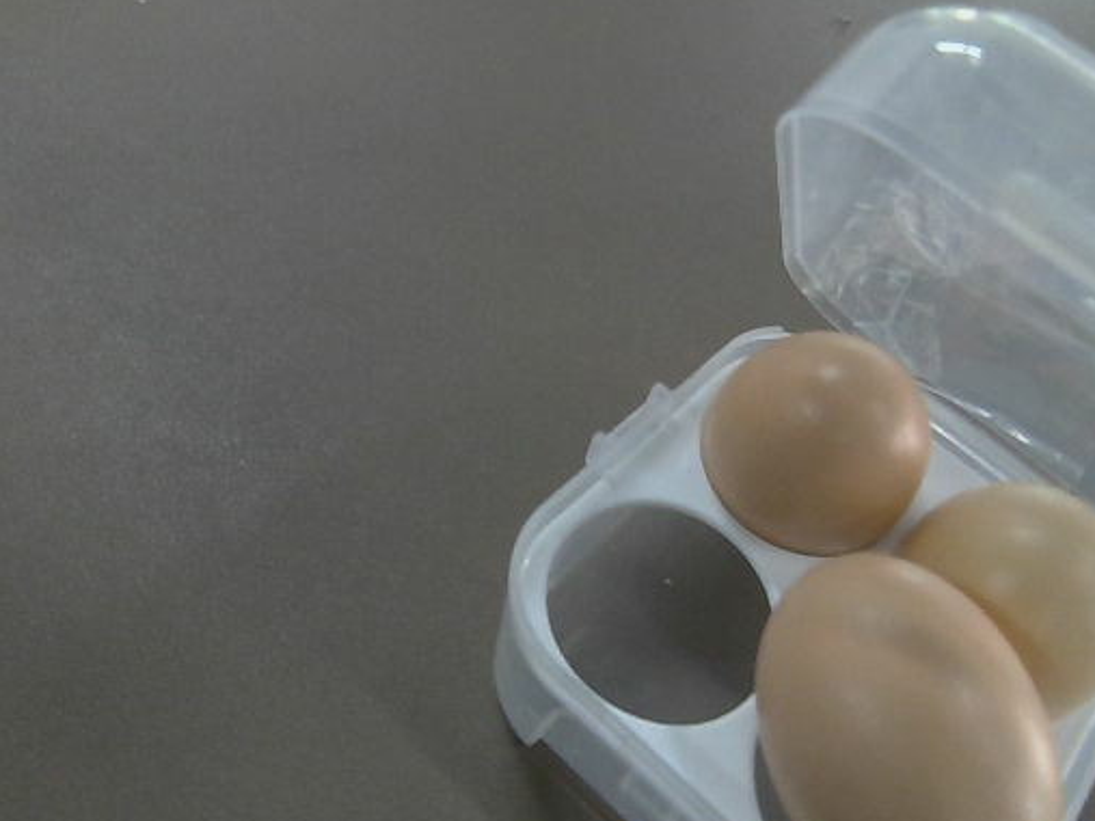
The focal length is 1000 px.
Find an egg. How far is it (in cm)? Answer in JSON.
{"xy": [903, 724], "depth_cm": 14.0}
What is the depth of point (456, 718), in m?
0.189
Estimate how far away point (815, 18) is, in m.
0.370
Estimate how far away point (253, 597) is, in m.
0.193
